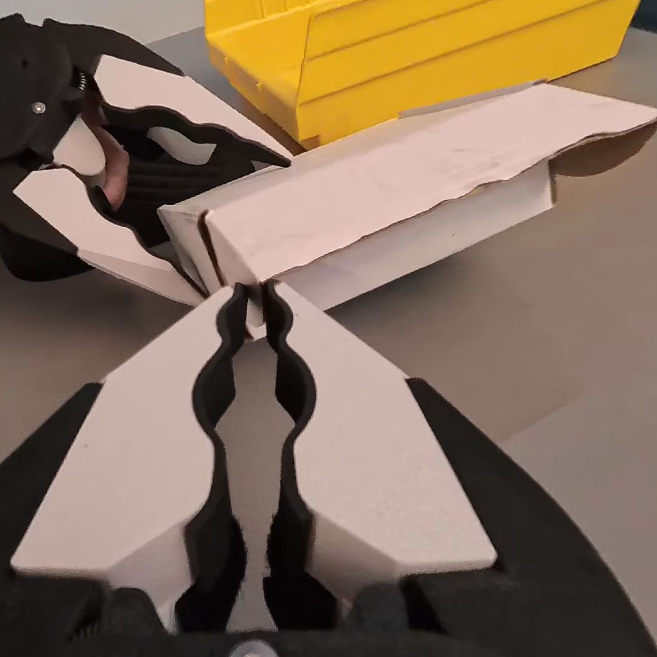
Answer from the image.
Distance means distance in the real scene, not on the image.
The point at (445, 270) and the point at (23, 129) sit about 22 cm from each other.
The point at (291, 203) and the point at (476, 350) sit about 12 cm from each other.
The point at (16, 349) and the point at (359, 411) sit about 25 cm from each other.
From where the picture was taken, the point at (16, 349) is about 26 cm away.
In camera coordinates, the point at (359, 411) has a depth of 9 cm.
